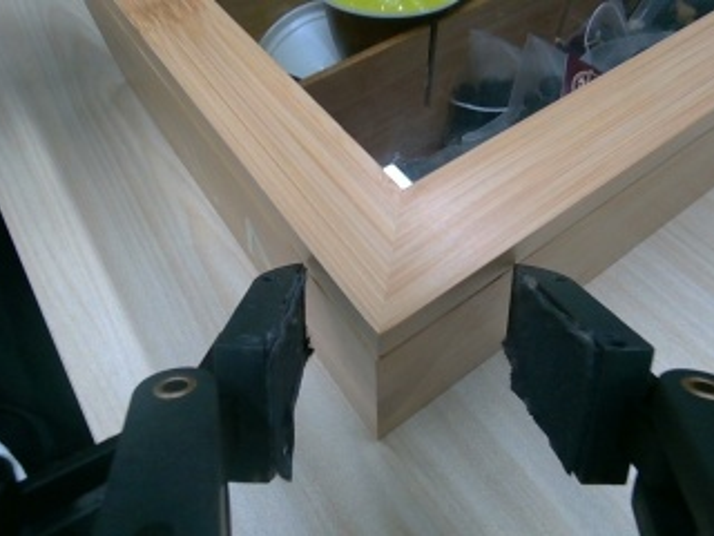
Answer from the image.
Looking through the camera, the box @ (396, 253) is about 79 mm away.
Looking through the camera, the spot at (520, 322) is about 87 mm away.
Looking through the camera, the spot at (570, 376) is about 72 mm away.
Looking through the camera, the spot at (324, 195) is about 86 mm away.
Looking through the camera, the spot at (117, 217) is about 212 mm away.
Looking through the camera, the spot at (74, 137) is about 240 mm away.
